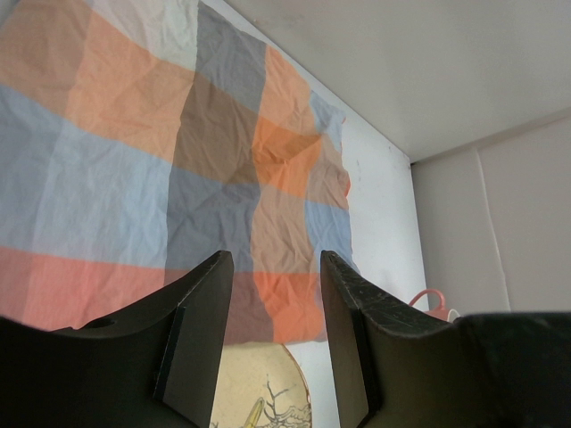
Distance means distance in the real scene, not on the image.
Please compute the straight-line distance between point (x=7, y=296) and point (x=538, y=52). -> 0.746 meters
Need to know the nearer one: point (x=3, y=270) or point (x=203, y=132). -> point (x=3, y=270)
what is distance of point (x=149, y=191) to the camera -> 0.315 meters
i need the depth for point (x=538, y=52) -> 0.560 meters
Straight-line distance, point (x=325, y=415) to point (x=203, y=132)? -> 0.362 meters
